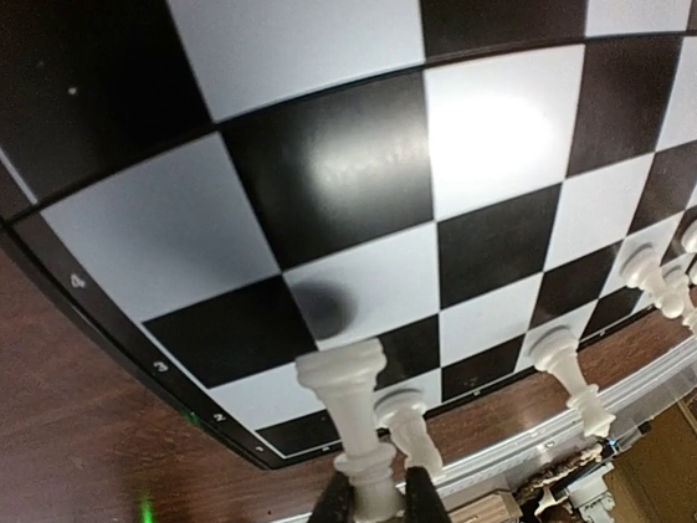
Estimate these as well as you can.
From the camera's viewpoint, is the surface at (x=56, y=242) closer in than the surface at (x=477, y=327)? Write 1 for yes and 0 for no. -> 1
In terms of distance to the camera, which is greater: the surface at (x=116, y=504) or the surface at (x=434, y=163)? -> the surface at (x=116, y=504)
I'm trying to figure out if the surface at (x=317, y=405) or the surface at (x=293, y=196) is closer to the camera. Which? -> the surface at (x=293, y=196)
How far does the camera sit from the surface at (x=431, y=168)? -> about 2.8 inches
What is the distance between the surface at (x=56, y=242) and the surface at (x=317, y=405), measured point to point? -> about 3.5 inches
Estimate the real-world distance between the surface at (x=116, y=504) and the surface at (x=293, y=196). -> about 9.3 inches
